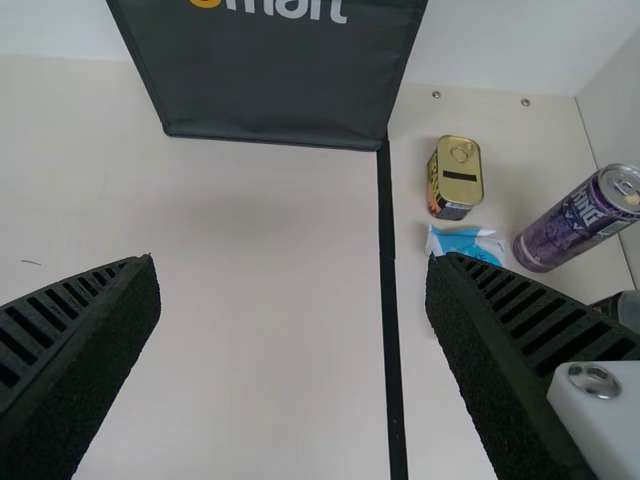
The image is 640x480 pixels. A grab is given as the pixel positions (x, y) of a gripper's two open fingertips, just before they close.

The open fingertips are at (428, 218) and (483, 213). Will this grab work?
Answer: No

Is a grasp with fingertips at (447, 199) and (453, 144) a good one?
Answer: No

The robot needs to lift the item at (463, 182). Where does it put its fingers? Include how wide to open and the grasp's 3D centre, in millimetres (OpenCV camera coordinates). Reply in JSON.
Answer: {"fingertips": [[418, 194], [484, 210]], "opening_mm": 86, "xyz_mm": [165, -46, 495]}

